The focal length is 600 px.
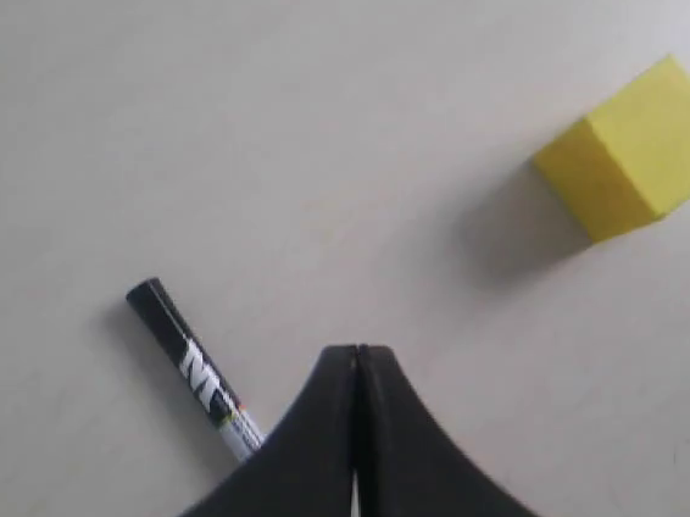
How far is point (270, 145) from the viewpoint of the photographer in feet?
1.05

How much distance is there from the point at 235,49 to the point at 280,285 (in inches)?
5.25

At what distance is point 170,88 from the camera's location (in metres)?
0.32

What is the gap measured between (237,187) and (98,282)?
0.08 metres

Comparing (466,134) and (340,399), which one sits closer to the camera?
(340,399)

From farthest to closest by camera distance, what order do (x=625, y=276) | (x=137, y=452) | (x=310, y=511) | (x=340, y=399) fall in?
(x=625, y=276) > (x=137, y=452) > (x=340, y=399) > (x=310, y=511)

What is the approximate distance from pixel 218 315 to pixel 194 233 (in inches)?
1.72

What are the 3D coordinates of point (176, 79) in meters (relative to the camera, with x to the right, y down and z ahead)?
(-0.091, -0.096, 0.321)

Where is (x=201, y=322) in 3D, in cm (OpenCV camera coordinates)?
(-7.1, 3.2, 30.1)

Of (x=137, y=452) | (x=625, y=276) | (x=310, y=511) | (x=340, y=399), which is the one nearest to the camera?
(x=310, y=511)

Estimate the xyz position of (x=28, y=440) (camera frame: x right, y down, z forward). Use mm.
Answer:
(-144, 83, 283)

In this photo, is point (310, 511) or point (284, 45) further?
point (284, 45)

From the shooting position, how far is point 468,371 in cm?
31.1

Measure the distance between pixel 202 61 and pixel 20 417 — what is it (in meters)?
0.20

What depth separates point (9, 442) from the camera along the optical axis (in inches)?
11.09

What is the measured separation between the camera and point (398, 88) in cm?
33.5

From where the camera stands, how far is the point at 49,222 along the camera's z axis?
0.990 ft

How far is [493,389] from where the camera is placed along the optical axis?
31.1cm

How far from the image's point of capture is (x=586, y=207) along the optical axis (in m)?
0.32

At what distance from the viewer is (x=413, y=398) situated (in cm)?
9.5

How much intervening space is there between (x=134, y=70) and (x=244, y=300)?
5.39 inches

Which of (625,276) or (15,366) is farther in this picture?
(625,276)

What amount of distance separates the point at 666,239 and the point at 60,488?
33.4 cm
